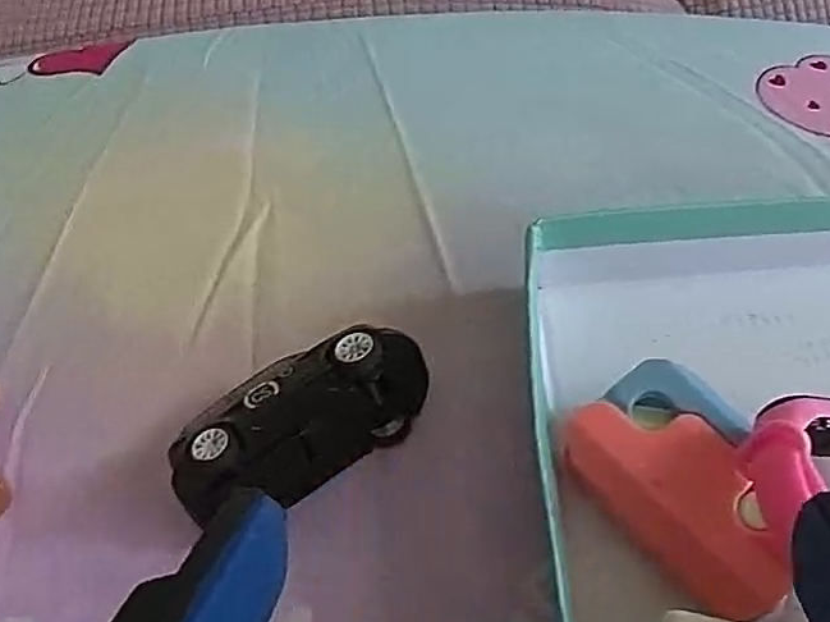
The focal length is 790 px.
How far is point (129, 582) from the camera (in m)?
0.181
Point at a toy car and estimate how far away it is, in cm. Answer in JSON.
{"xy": [342, 399], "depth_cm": 19.6}
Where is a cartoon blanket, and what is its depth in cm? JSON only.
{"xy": [136, 227], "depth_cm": 24.7}
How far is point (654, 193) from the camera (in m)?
0.266
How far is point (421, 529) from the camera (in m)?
0.198
